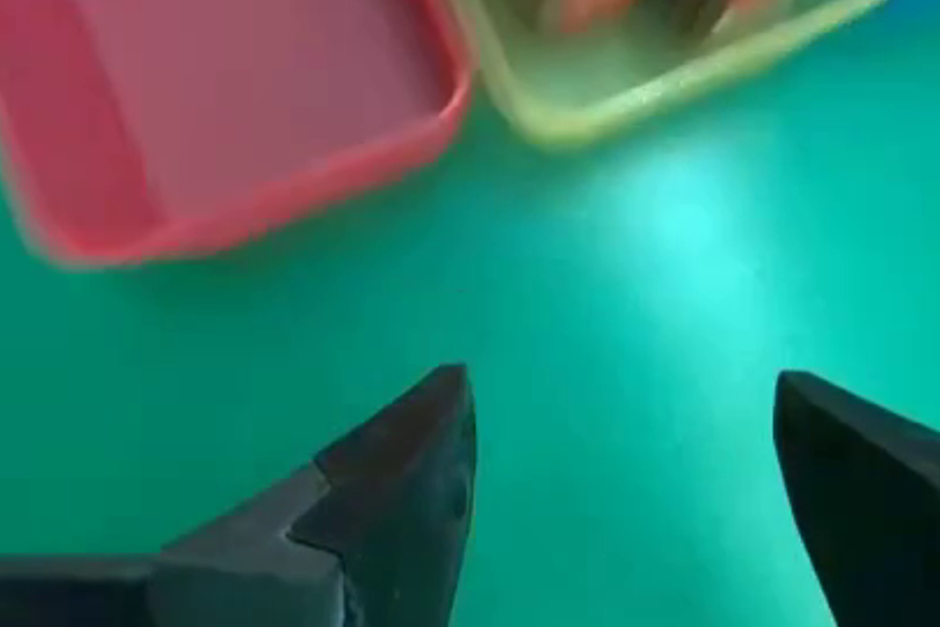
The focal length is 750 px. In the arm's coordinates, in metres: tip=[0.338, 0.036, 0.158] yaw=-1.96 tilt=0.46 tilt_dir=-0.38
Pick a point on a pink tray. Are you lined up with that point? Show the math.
Pink tray: at (249, 22)
Going straight down, the gripper lands at: (589, 368)
Offset right in the picture ≈ -0.124 m
Offset up in the picture ≈ 0.124 m
Picture right, in the arm's axes = (cos(yaw), sin(yaw)) = (cos(-1.96), sin(-1.96)) = (-0.379, -0.925)
Picture up, in the arm's axes = (-sin(yaw), cos(yaw)) = (0.925, -0.379)
Move = offset right × picture right + offset up × picture up = -0.124 × (-0.379, -0.925) + 0.124 × (0.925, -0.379) = (0.162, 0.068) m
Goal = tip + move = (0.338, 0.036) + (0.162, 0.068) = (0.500, 0.104) m
Distance to move = √(0.162² + 0.068²) = 0.176 m
Lined up (within 0.02 m)? 0.176 ≥ 0.02, so no
